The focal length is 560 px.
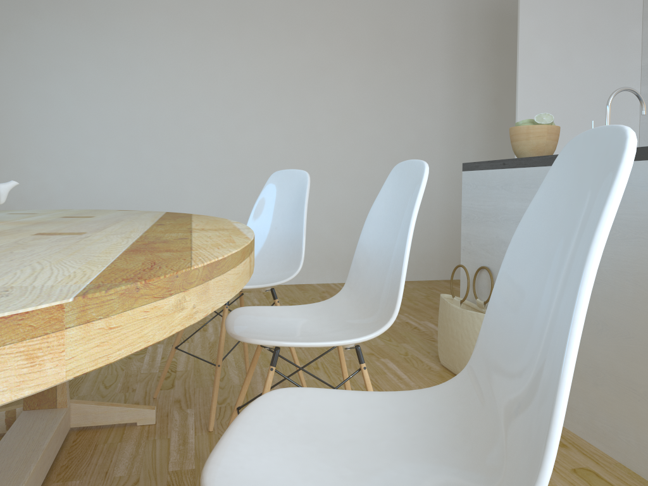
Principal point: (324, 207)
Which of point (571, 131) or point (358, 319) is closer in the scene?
point (358, 319)

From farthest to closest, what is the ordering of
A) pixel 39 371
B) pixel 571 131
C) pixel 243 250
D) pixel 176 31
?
pixel 176 31, pixel 571 131, pixel 243 250, pixel 39 371

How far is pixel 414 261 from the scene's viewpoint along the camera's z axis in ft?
16.5

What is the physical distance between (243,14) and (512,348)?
431 cm

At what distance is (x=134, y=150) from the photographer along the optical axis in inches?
176

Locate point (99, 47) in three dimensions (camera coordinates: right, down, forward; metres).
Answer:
(-1.75, -1.25, 4.37)

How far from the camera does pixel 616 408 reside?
1.71 m

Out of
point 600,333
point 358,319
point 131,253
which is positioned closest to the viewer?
point 131,253

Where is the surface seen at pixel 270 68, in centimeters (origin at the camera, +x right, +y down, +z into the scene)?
(-45, -116, 469)

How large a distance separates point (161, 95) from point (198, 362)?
258cm

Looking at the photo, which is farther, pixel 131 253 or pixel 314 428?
pixel 314 428

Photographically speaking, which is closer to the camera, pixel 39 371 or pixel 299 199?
pixel 39 371

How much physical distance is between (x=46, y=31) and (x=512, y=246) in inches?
173

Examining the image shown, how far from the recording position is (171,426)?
6.31 ft

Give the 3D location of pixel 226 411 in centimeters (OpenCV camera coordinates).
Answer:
(-36, 75, 205)

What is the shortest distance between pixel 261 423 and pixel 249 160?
3.94 metres

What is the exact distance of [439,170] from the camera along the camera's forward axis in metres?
5.07

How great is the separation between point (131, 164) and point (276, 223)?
8.31ft

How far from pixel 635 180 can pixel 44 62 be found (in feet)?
13.7

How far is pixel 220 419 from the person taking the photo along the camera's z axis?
198 centimetres

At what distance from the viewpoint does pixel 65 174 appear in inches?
171

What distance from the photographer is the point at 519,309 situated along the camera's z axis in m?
0.83

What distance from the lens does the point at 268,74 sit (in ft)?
15.4
